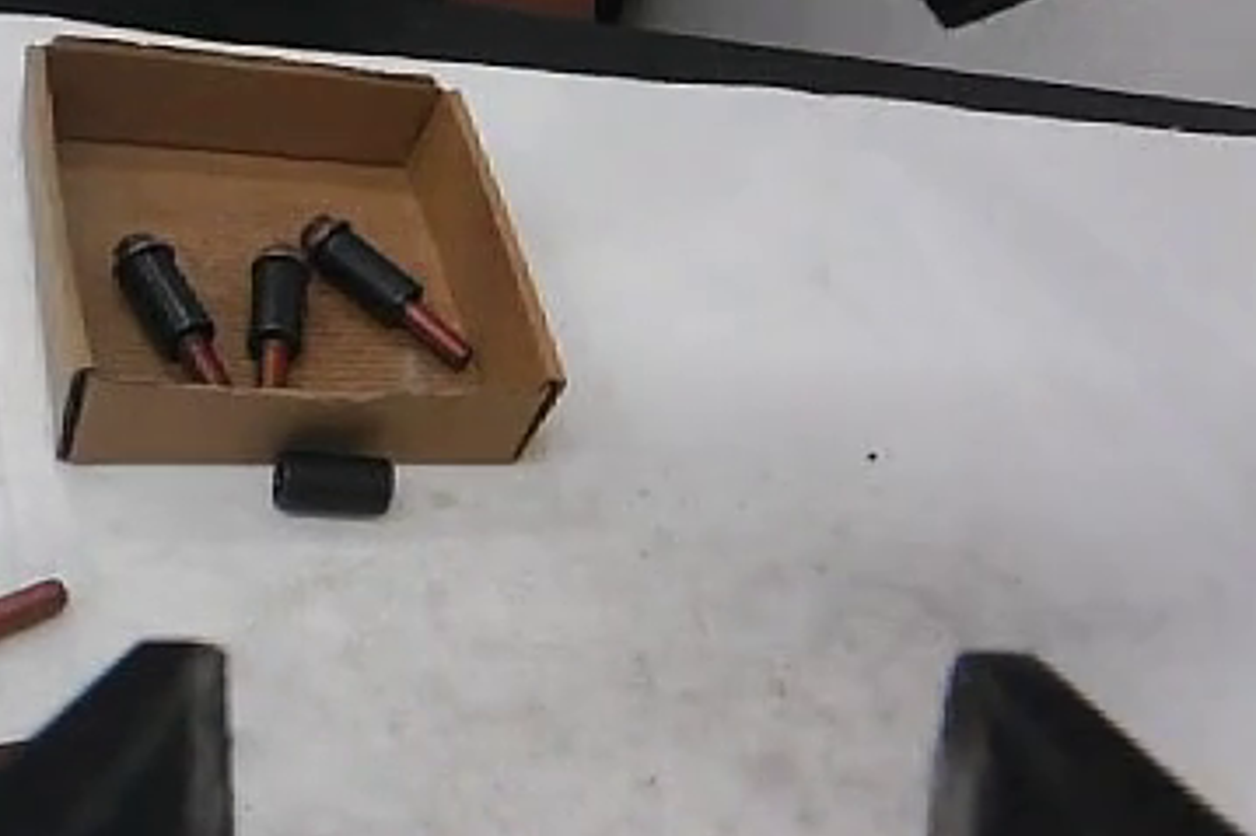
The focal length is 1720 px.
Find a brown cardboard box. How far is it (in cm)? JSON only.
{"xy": [197, 148], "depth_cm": 62.3}
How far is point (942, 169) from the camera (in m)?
0.804
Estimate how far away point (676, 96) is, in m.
0.770
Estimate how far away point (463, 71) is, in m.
0.725
